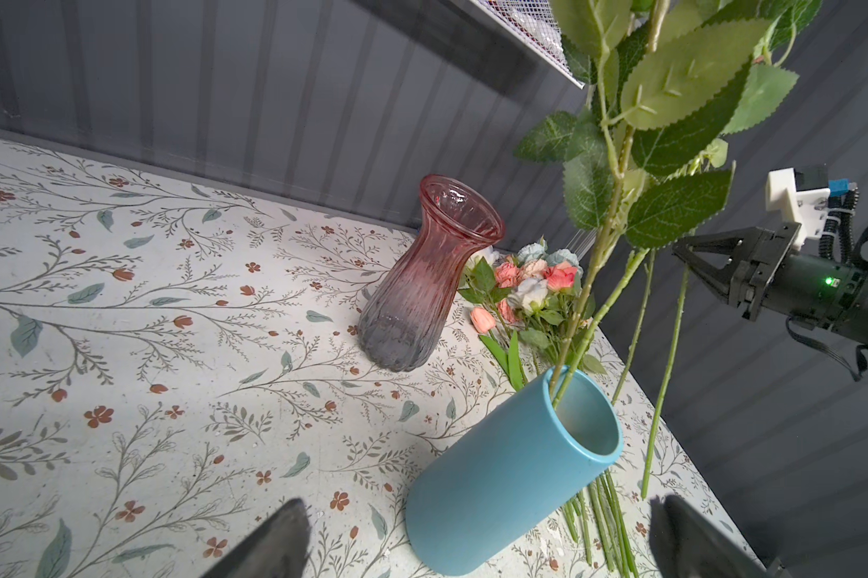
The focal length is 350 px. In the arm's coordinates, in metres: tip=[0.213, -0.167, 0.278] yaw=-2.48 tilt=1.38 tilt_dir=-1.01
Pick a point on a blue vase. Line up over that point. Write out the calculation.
Blue vase: pixel (529, 455)
Going straight down, the gripper lands: below the picture
Offset right in the picture ≈ 0.087 m
Offset up in the picture ≈ 0.087 m
Picture right, in the arm's axes = (cos(yaw), sin(yaw)) = (cos(-2.48), sin(-2.48)) = (-0.789, -0.614)
Picture up, in the arm's axes = (-sin(yaw), cos(yaw)) = (0.614, -0.789)
Move = offset right · picture right + offset up · picture up = 0.087 · (-0.789, -0.614) + 0.087 · (0.614, -0.789) = (-0.015, -0.122) m
New position = tip + move = (0.213, -0.167) + (-0.015, -0.122) = (0.198, -0.289) m
Distance to move = √((-0.015)² + (-0.122)²) = 0.123 m
Lined up before moving (within 0.02 m)? 0.123 ≥ 0.02, so no
